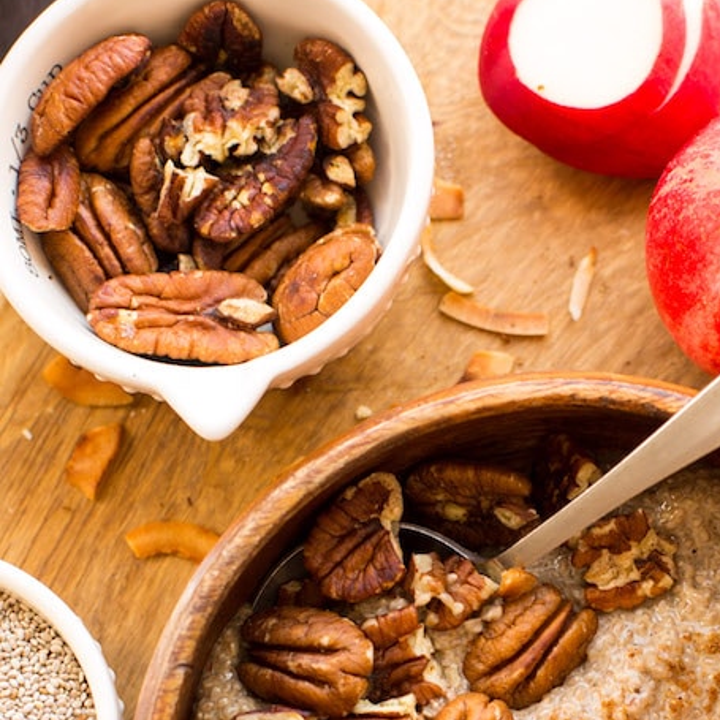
Query: What is the true 3D distance from the pecan half located at column 184, row 315 to the spot at pixel column 306, row 70?
Result: Approximately 0.055 m.
Query: How long would a straight line from the spot at pixel column 233, row 693 to the spot at pixel column 415, row 589 be?
Result: About 0.039 m apart.
Query: What depth does the camera see the pecan half located at column 184, row 315 at?
Result: The depth is 0.416 m.
Query: Work out how far the spot at pixel column 233, row 693 is from the camera's viewpoint.
Result: Its depth is about 0.410 m.
Query: the depth at the spot at pixel column 241, row 386?
Result: 0.403 m, roughly.
Query: Estimate the distance from the camera to the spot at pixel column 306, row 70.
Result: 0.427 m, roughly.
Query: Would you say the spot at pixel column 415, row 589 sits under 0.25 m away from the camera? (yes/no)
Result: no
